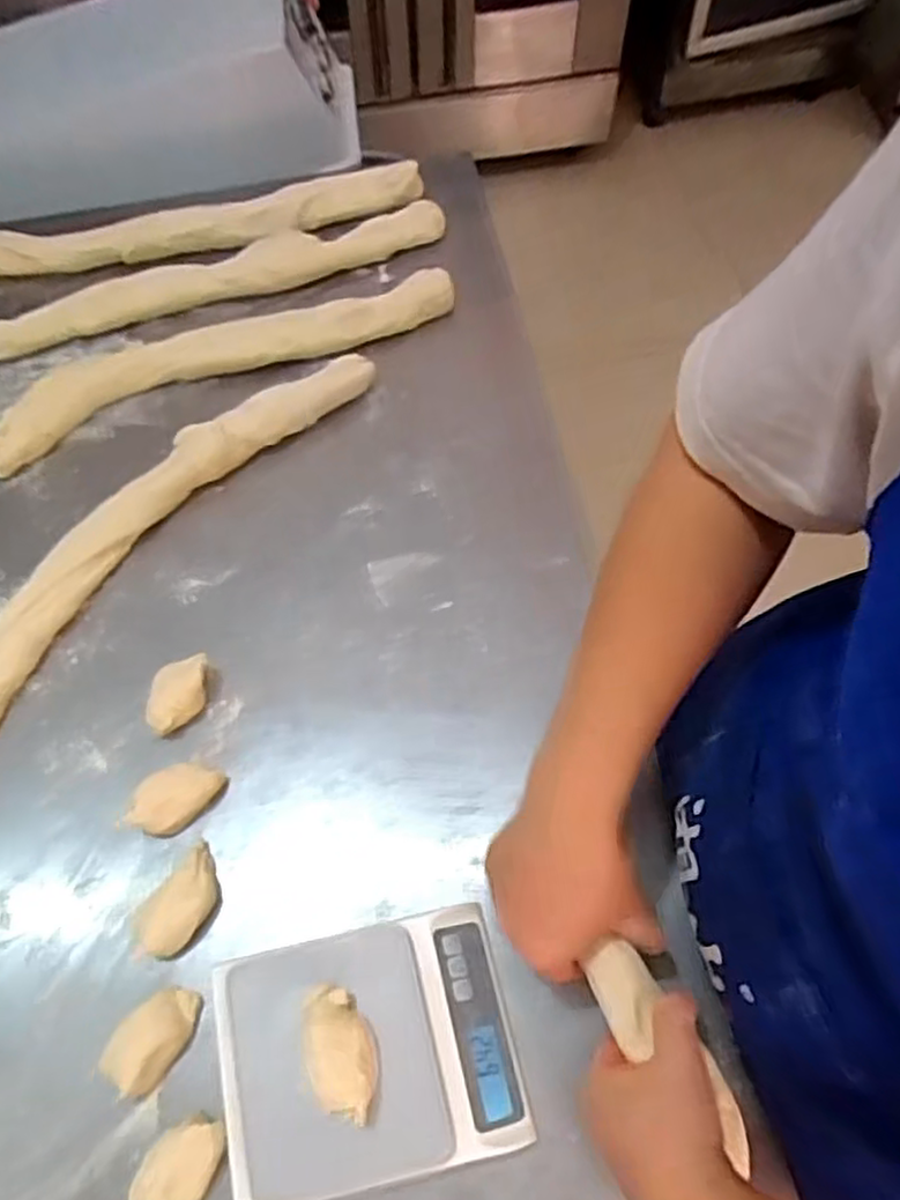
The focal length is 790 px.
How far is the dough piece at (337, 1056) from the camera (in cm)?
48.5
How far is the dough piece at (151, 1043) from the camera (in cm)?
52.4
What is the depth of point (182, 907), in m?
0.54
